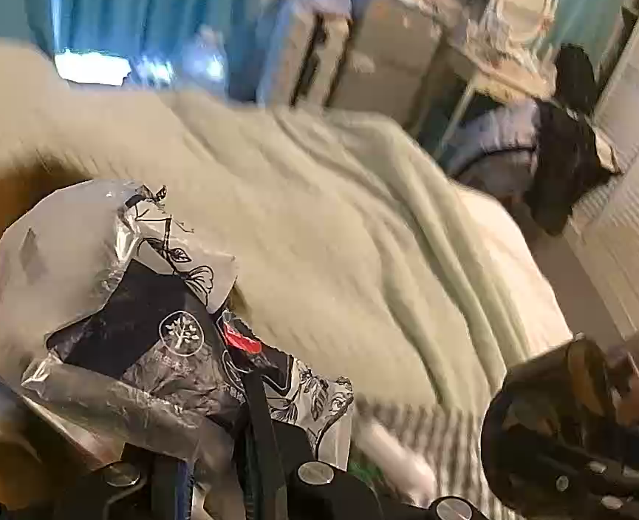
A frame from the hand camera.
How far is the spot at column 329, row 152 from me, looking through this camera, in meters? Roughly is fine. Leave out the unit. 0.75
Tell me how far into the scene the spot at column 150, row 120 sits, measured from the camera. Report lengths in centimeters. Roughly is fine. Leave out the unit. 65
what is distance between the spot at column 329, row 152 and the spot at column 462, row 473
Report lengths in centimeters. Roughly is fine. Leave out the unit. 53
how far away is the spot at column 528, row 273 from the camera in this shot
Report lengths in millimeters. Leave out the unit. 803
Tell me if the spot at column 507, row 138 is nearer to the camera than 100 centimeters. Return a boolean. false
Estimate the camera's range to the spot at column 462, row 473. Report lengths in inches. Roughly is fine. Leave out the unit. 17
